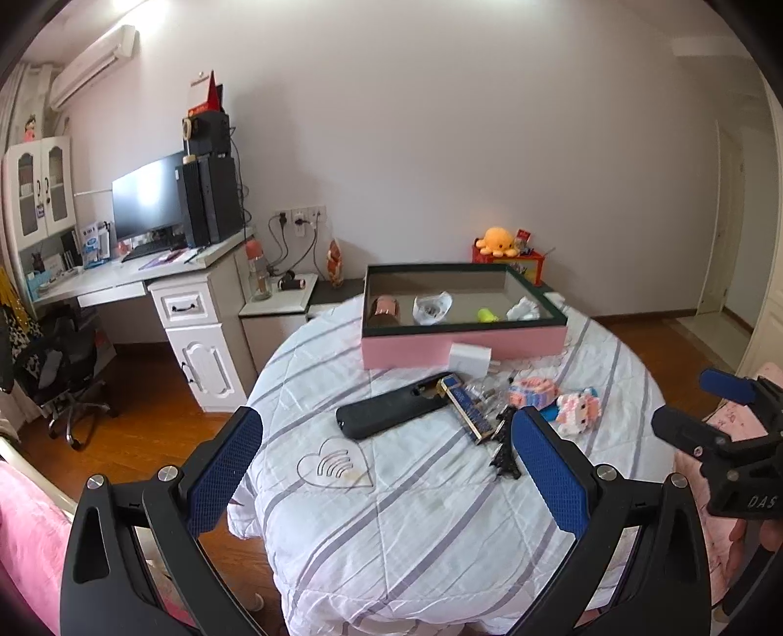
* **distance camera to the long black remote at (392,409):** 29.9 cm.
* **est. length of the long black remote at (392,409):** 11.5 cm.
